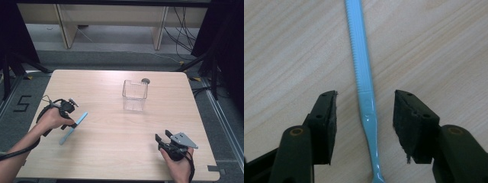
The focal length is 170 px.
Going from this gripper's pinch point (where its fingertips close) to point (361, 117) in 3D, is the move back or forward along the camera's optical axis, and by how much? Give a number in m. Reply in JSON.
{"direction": "forward", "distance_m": 0.021}

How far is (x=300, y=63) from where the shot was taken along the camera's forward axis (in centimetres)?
13.1

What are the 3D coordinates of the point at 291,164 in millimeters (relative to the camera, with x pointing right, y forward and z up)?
(-23, 50, -23)

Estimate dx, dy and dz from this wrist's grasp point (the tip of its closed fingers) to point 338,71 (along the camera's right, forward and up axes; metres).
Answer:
(-0.022, 0.020, 0.024)

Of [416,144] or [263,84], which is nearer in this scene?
[416,144]

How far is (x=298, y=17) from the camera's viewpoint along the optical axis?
0.13 metres

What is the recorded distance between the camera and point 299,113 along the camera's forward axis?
5.27 inches

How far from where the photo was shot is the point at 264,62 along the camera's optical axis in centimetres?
12.8

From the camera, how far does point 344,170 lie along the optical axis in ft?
0.46

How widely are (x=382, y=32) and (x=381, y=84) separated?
0.04m

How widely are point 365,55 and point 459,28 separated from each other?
7.9 cm

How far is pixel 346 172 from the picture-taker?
14.1cm

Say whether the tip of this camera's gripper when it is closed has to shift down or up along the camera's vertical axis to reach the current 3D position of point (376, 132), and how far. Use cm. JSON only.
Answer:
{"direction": "down", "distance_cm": 2.7}

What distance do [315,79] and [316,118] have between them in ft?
0.22

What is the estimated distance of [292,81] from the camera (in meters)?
0.13

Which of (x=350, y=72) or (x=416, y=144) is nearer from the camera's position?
(x=416, y=144)

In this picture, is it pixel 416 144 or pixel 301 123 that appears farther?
pixel 301 123

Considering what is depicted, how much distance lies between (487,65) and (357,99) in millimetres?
110

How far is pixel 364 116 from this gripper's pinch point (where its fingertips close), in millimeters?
24

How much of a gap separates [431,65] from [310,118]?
10.8 centimetres

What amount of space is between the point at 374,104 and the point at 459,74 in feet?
0.24

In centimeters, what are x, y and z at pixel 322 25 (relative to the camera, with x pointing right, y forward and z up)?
(-3.5, 13.0, 5.3)

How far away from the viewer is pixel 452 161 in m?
0.06

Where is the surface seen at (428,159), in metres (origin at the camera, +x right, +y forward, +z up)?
(0.028, 0.077, -0.031)

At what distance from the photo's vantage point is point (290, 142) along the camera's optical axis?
0.194 feet
